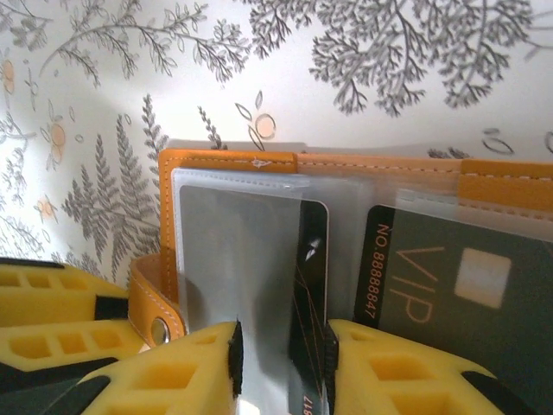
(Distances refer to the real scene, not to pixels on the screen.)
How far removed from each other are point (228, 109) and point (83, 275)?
97 mm

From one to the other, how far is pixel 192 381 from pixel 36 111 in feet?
0.595

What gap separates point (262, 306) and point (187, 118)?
2.78 inches

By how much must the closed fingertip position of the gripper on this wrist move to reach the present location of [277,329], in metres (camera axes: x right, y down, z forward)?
(-0.002, 0.000, 0.004)

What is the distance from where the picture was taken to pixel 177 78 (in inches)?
4.75

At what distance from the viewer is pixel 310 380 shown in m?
0.093

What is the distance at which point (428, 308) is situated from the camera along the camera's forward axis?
0.074 m

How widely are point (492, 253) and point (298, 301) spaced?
0.157ft

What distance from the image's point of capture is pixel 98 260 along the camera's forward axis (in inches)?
6.57

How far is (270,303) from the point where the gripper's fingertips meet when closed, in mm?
9

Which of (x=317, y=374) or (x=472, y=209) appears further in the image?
(x=317, y=374)

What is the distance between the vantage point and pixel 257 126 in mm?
106

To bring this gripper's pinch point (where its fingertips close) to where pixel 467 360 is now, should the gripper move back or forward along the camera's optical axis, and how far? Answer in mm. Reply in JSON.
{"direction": "back", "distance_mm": 28}

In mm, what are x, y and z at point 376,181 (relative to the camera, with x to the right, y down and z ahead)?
(24, -6, 82)

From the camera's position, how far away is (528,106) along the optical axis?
0.070 meters

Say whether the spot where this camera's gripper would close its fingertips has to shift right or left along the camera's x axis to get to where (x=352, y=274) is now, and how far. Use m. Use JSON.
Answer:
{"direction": "right", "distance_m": 0.017}

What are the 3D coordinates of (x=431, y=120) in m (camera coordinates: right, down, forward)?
(0.036, -0.021, 0.080)

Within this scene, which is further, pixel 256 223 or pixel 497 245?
pixel 256 223

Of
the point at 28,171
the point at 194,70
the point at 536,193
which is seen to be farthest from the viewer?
the point at 28,171

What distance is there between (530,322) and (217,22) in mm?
115

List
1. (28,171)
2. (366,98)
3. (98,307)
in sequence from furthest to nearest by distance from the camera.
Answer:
(28,171), (98,307), (366,98)

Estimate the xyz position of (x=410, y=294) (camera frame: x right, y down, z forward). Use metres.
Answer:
(0.030, 0.020, 0.076)

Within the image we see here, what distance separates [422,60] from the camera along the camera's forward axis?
79 millimetres

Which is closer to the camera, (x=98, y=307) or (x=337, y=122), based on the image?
(x=337, y=122)

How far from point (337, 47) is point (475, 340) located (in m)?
0.077

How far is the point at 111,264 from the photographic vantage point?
0.529ft

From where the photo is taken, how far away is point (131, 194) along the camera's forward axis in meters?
0.145
